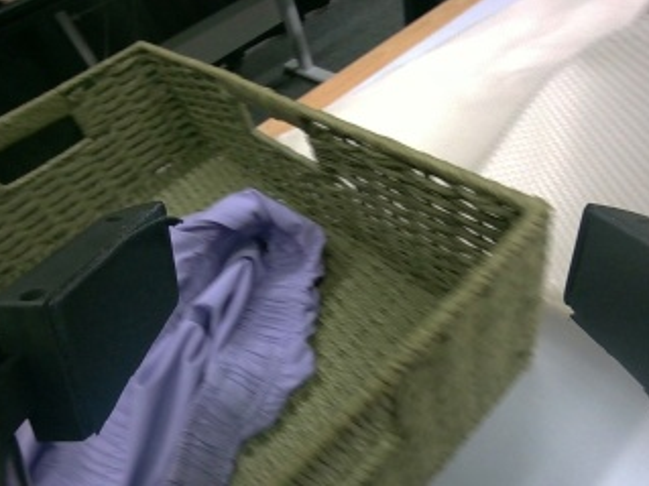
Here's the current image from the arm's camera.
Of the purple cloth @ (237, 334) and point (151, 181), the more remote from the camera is point (151, 181).
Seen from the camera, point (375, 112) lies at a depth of 415 mm.
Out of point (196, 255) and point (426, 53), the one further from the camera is point (426, 53).
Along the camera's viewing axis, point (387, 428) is 146 mm out.
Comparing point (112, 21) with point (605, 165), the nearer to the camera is point (605, 165).
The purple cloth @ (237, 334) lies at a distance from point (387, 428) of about 134 mm.
